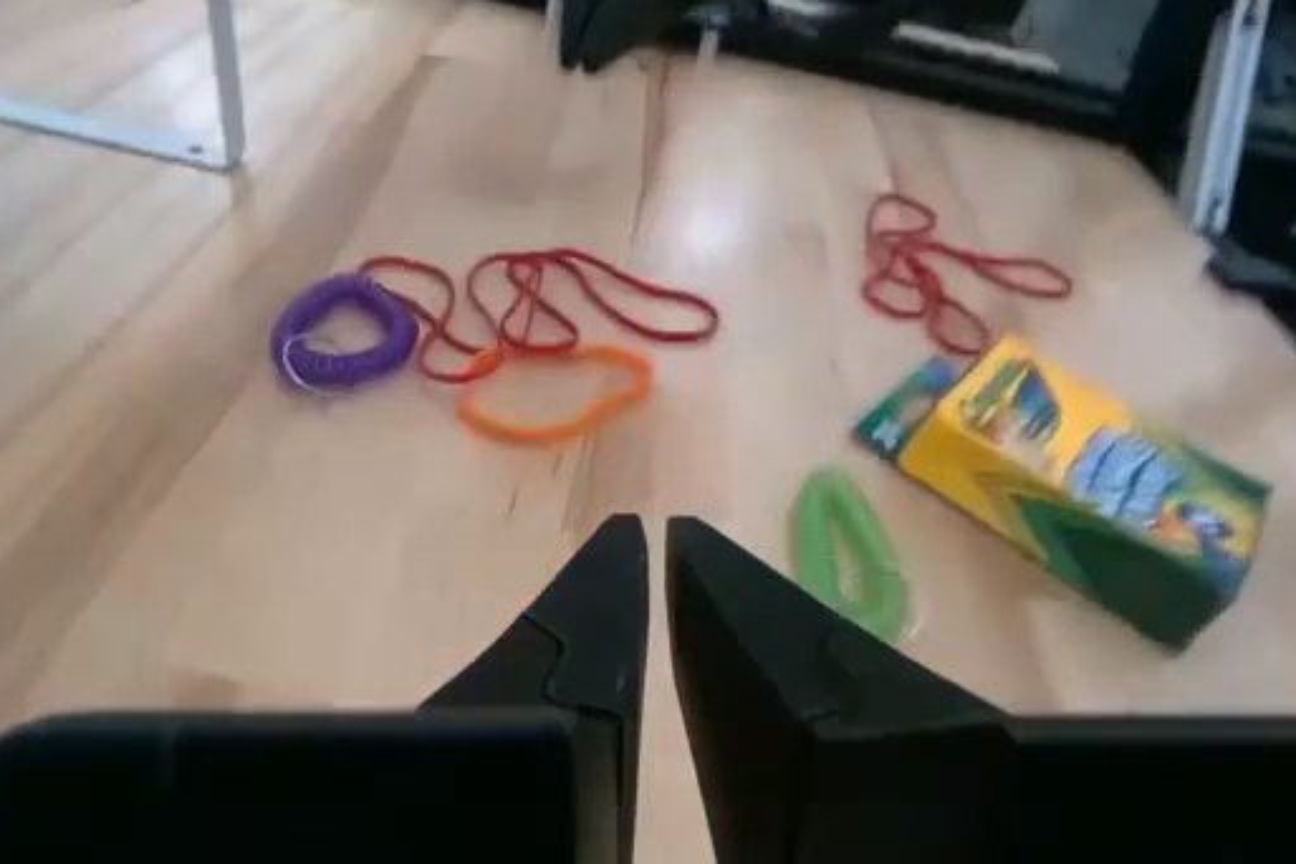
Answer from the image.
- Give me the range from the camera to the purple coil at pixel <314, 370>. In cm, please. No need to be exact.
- Approx. 26 cm.
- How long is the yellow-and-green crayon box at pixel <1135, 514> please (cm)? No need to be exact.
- Approx. 13 cm.
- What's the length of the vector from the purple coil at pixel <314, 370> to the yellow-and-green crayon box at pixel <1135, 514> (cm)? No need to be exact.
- Approx. 26 cm.
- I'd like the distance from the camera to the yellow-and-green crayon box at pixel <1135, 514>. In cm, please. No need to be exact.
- Approx. 25 cm.
